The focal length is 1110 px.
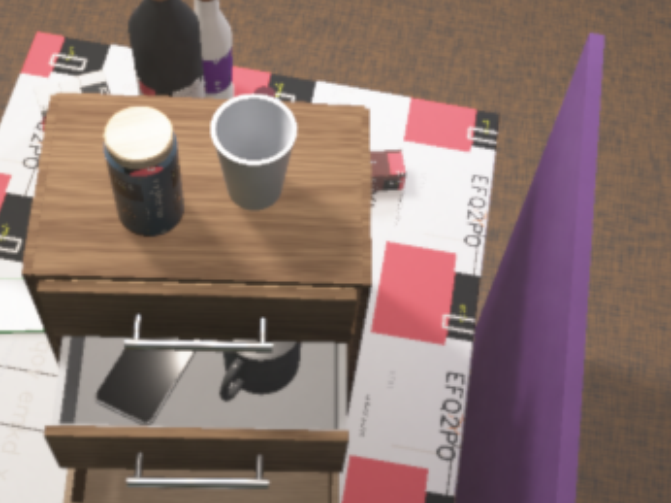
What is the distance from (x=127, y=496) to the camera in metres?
1.322

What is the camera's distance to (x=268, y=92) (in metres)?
1.478

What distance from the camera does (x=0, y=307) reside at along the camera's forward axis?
1436 millimetres

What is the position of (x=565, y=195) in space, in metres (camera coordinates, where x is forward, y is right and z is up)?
(1.445, 0.300, 0.073)

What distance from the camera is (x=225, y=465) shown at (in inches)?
47.54

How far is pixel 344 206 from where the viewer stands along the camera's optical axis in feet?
3.699

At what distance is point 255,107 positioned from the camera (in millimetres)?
1073

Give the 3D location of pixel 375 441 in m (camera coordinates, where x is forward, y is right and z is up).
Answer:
(1.384, 0.049, -0.236)

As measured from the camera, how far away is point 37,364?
1.410 m

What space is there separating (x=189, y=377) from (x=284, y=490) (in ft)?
0.612

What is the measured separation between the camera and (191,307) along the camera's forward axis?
1.106 m

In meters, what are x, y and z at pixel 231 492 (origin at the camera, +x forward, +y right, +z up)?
(1.331, -0.123, -0.286)

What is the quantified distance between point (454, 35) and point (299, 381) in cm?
155.9

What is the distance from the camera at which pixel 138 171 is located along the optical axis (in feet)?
3.265

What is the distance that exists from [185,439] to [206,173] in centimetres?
27.0

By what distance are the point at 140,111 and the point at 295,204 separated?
19.6cm
